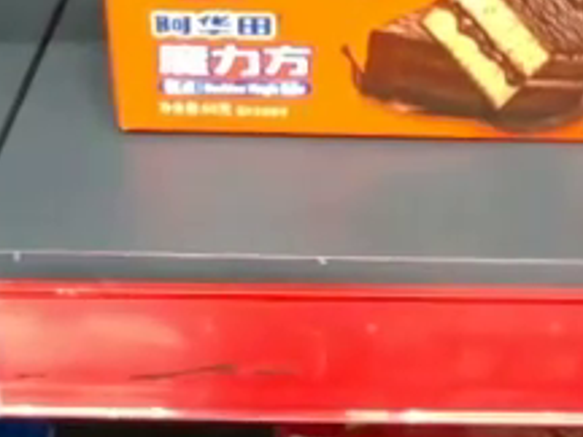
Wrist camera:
**Question:** I want to know how far the spot at (171,33) is from the camera.
**Answer:** about 0.287 meters

**Question:** Need depth of the spot at (182,44) from the camera.
**Answer:** about 0.289 meters

**Question:** Who's farther from the camera here, the spot at (457,346) or the spot at (36,1)?
**Answer:** the spot at (36,1)

**Question:** What distance is there between the spot at (457,346) and the spot at (481,233)?
**Answer:** about 0.035 meters

**Question:** Given 0.5 meters, is the spot at (295,106) nearer the camera than that?
**Answer:** yes

**Question:** So how far away from us is the spot at (265,379) in this picture?
**Answer:** about 0.261 meters

**Question:** How far is the spot at (481,233) from where the picture was taken?
**Answer:** about 0.268 meters

